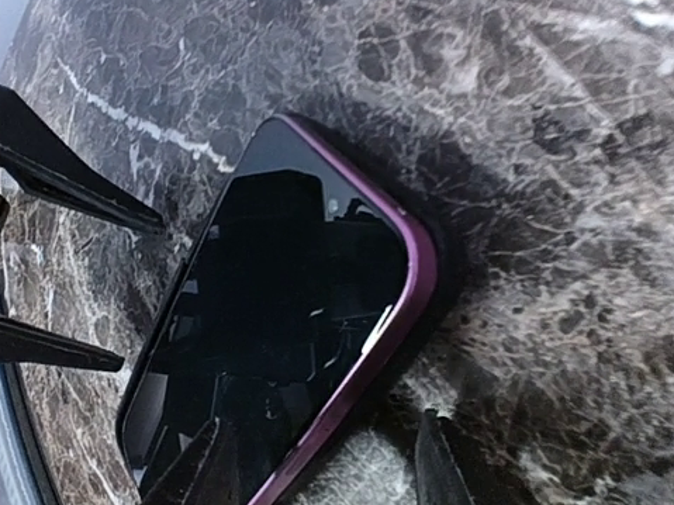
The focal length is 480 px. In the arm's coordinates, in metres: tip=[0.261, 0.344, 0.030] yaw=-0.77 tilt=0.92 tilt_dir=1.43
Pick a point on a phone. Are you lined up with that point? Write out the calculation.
Phone: pixel (306, 283)
Where the gripper would land if it went straight down: (380, 423)
Gap right in the picture ≈ -0.008 m
Gap up in the picture ≈ 0.035 m
Picture right, in the arm's axes = (cos(yaw), sin(yaw)) = (cos(-0.77), sin(-0.77)) = (0.718, -0.696)
Picture up, in the arm's axes = (-sin(yaw), cos(yaw)) = (0.696, 0.718)
Move = gap right * picture right + gap up * picture up = -0.008 * (0.718, -0.696) + 0.035 * (0.696, 0.718) = (0.019, 0.031) m
Target = tip + move = (0.261, 0.344) + (0.019, 0.031) = (0.280, 0.375) m
Distance to move = sqrt(0.019^2 + 0.031^2) = 0.036 m
Lined up (within 0.02 m)? 0.036 >= 0.02, so no
